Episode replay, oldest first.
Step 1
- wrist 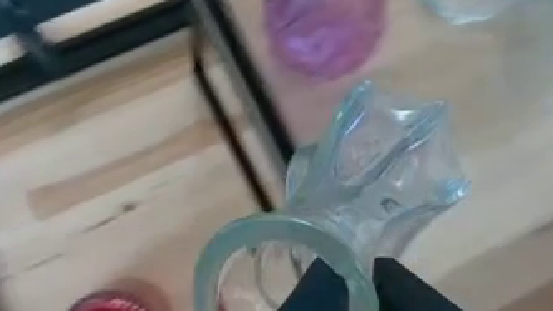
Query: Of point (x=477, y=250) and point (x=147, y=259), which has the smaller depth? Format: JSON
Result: {"value": "point (x=477, y=250)"}
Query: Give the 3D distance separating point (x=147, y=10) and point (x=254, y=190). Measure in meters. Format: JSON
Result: {"value_m": 0.161}
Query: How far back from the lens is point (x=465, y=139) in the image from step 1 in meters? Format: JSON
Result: {"value_m": 0.299}
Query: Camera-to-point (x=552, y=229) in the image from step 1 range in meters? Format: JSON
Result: {"value_m": 0.449}
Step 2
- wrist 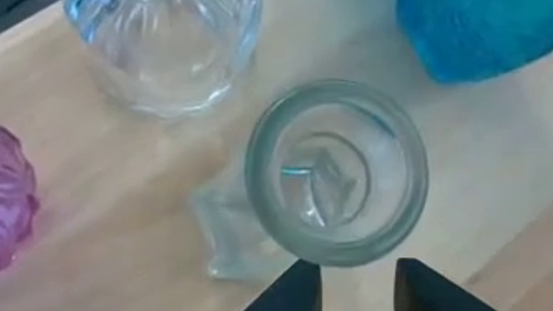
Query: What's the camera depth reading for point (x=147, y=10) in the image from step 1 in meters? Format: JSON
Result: {"value_m": 0.429}
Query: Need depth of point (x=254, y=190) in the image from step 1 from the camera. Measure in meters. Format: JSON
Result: {"value_m": 0.432}
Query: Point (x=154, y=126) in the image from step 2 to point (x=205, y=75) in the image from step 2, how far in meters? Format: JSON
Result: {"value_m": 0.034}
